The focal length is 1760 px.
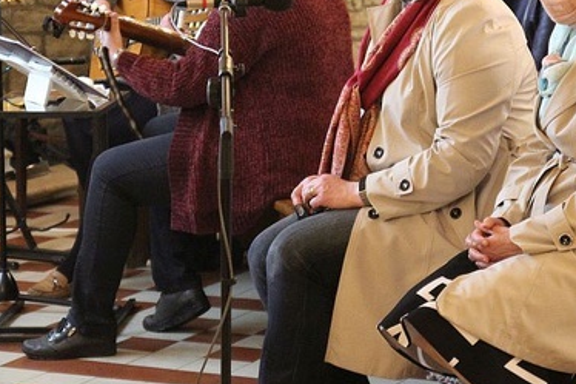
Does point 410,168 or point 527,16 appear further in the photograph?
point 527,16

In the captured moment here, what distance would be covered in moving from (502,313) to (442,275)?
0.30 meters

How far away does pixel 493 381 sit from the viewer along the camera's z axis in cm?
362

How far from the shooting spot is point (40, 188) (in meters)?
7.81

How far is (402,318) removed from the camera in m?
3.74

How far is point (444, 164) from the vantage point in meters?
4.10

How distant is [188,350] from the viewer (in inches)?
215

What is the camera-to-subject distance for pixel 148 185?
17.6 ft

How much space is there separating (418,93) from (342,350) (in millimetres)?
642

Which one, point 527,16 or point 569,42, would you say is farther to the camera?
point 527,16

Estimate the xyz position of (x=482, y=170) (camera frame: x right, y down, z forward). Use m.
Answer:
(0.46, -0.05, 4.14)

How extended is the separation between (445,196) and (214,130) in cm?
114

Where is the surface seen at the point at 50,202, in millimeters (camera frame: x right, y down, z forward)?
(-1057, 47, 7855)

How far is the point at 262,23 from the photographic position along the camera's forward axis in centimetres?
488

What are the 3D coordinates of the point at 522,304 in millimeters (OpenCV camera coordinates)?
(481, 230, 3604)

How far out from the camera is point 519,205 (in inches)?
151

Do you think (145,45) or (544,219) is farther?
(145,45)

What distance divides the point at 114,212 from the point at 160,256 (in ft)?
1.38

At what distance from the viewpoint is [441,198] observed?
13.6ft

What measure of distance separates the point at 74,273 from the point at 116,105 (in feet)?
2.49

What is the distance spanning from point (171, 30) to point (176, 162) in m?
0.49
